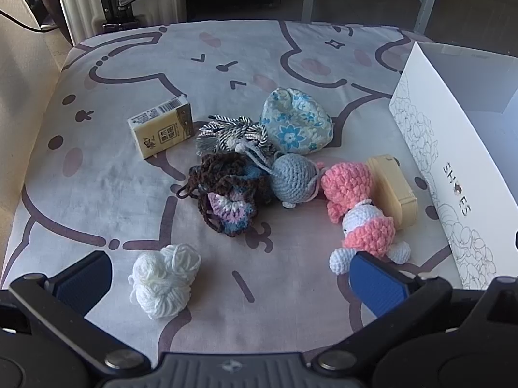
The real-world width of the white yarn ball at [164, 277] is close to 2 inches.
